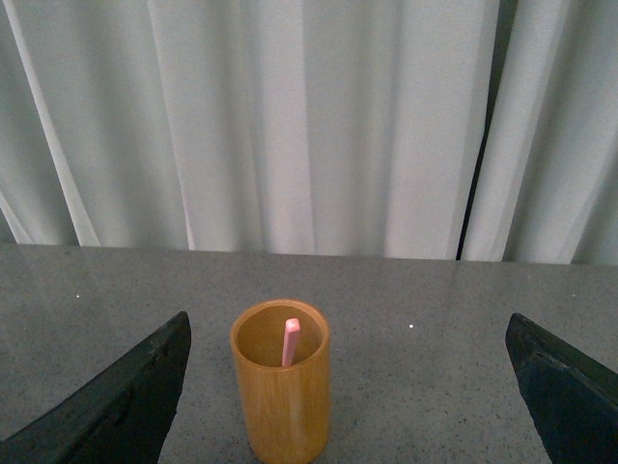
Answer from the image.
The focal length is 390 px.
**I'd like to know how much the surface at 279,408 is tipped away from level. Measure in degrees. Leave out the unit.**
89

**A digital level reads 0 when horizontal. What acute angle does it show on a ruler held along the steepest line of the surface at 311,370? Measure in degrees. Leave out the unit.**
88

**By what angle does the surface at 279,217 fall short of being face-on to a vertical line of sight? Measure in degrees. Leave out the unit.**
86

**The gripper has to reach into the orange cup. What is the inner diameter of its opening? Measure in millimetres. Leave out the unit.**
74

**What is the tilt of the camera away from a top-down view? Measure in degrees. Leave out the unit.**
62

